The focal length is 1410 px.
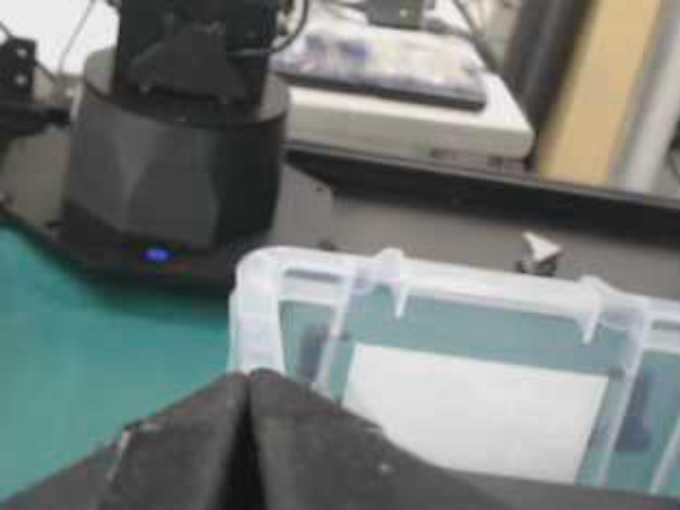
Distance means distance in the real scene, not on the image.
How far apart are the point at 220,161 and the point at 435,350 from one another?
23.0 cm

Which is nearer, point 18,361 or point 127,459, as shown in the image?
point 127,459

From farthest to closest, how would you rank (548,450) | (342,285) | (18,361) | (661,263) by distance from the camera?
1. (661,263)
2. (18,361)
3. (548,450)
4. (342,285)

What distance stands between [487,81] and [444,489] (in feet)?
3.087

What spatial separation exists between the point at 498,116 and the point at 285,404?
848 millimetres

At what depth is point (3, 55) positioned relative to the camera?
32.05 inches

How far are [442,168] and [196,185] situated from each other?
0.204 metres

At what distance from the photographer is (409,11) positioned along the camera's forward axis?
1.114 meters

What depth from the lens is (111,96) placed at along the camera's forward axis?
676 mm

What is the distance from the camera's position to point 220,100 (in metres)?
0.690

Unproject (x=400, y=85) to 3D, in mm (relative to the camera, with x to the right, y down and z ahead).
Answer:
(41, -115, 977)

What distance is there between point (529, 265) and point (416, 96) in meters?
0.241

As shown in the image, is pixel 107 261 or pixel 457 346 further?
pixel 107 261

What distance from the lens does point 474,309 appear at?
0.471 meters

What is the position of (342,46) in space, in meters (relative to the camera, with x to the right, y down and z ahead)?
(0.001, -0.148, 1.025)

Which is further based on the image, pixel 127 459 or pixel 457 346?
pixel 457 346

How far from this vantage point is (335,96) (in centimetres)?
96.3

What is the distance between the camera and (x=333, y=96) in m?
0.962

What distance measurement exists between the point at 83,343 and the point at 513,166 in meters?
0.414

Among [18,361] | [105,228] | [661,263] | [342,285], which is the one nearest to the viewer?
[342,285]

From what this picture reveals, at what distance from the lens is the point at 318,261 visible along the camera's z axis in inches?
17.98

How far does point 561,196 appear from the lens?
0.846 m

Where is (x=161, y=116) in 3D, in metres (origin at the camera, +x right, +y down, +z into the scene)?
(-0.084, -0.065, 0.669)
